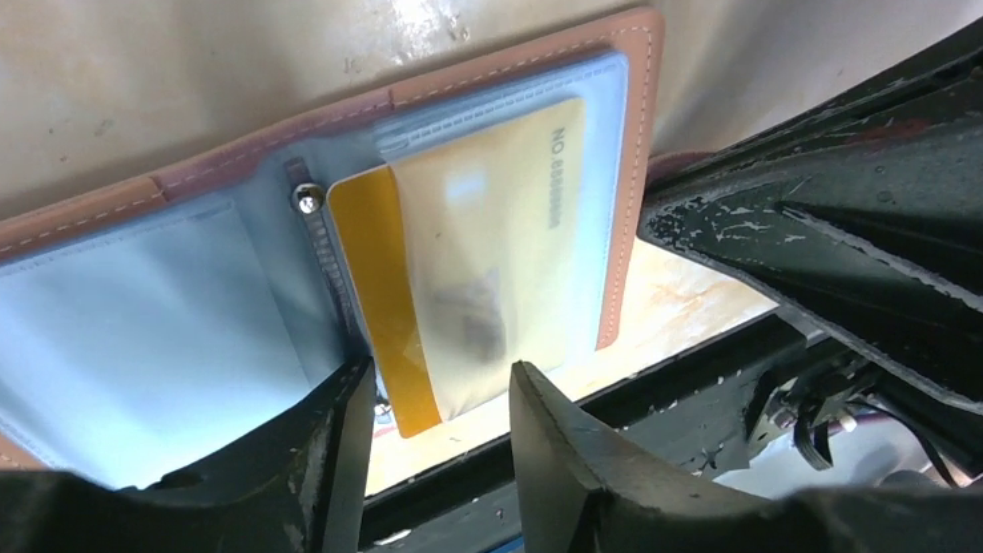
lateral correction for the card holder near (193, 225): Left
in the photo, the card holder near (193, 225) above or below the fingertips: Above
